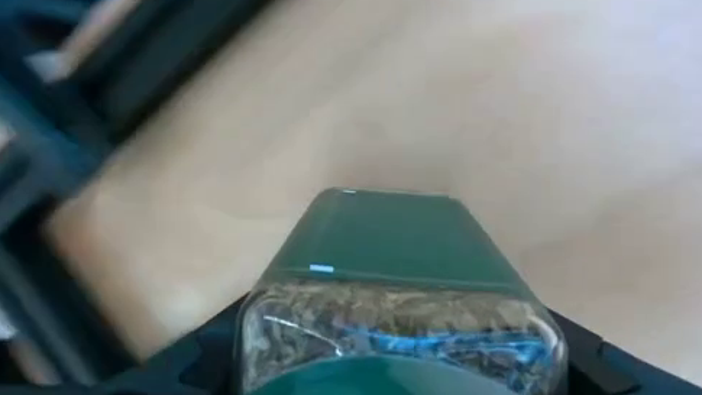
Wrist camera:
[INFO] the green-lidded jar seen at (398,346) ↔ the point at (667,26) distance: 0.110 metres.
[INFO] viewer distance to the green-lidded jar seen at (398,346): 0.064 metres.
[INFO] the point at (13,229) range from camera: 0.163 metres.
